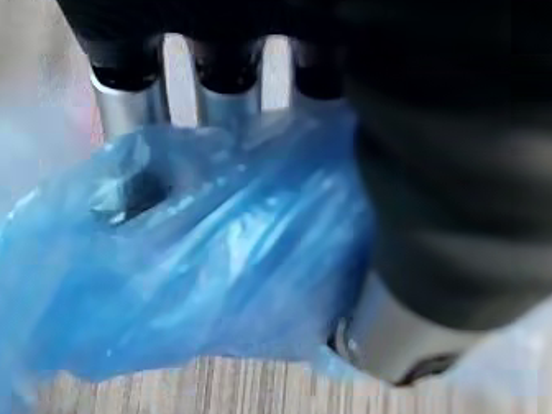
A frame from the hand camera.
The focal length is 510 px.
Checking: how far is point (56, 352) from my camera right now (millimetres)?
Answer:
112 mm
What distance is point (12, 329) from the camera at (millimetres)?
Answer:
111 mm
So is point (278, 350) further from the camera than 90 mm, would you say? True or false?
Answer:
true
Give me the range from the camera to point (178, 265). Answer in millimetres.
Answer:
102 mm
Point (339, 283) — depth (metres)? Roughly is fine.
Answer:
0.10 m
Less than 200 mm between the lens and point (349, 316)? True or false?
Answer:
true
